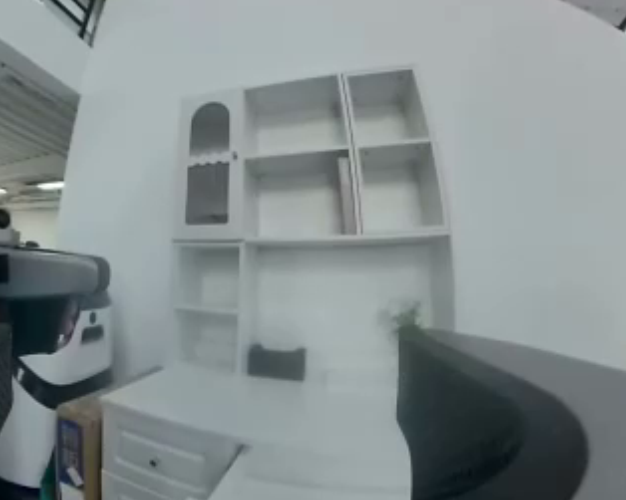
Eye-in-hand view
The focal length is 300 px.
Input: Is it point (22, 102) or point (226, 122) that's closer to the camera?
Output: Point (226, 122).
Input: Does point (100, 323) lie farther from the camera than point (192, 72)? (yes/no)
Output: No.
Input: How far away from the viewer does point (90, 162) sit? Roughly is fine.
Output: 1.4 meters.
Input: Give the depth of point (8, 28) relative to the camera. Roughly is fine.
Output: 0.8 meters.
Input: How far does point (92, 188) lie from the point of view of this shot? Roughly is fine.
Output: 1.4 meters.
Input: Now find how far point (192, 72) is from point (22, 102). Roughly is fine.
Output: 1.6 meters.
